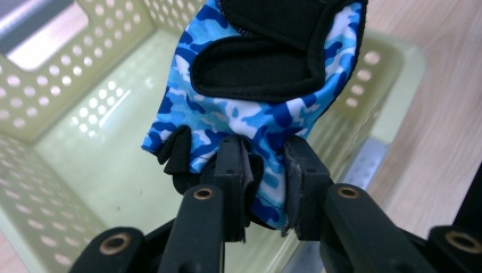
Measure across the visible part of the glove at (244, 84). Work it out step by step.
True size ≈ 6.0 cm
Opposite edges: (174, 57), (320, 114)
Size in pixels = sqrt((320 - 174)^2 + (114 - 57)^2) = 157 px
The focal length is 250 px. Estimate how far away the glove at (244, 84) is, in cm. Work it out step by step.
Depth = focal length * true size / size in pixels = 250 * 6.0 / 157 = 9.6 cm
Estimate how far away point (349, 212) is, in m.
0.06
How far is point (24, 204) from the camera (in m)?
0.15
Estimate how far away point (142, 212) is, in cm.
20.4
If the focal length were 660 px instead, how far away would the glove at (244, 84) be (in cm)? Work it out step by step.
Depth = focal length * true size / size in pixels = 660 * 6.0 / 157 = 25.2 cm
